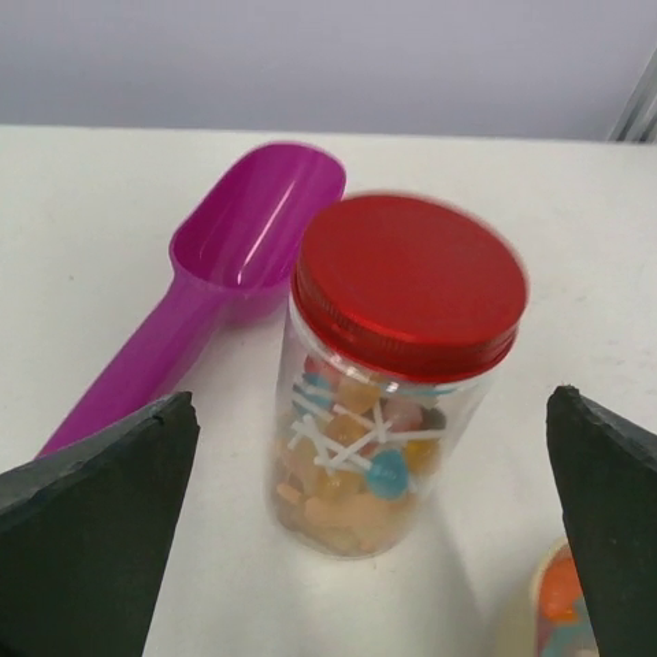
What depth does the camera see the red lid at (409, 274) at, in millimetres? 151
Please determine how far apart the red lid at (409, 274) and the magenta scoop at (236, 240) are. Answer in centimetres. 16.7
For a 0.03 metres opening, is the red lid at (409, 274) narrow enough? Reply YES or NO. NO
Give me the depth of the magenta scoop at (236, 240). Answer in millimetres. 295
